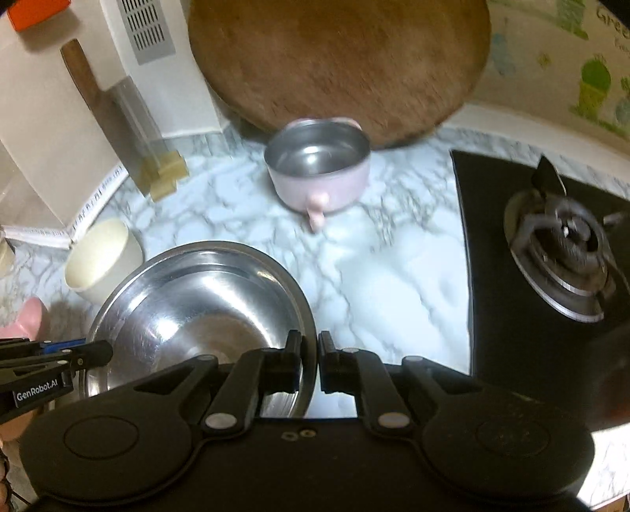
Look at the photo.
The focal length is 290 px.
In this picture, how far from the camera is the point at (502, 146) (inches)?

16.1 inches

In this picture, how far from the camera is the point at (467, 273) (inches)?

11.1 inches

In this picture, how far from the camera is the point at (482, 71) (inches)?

10.2 inches

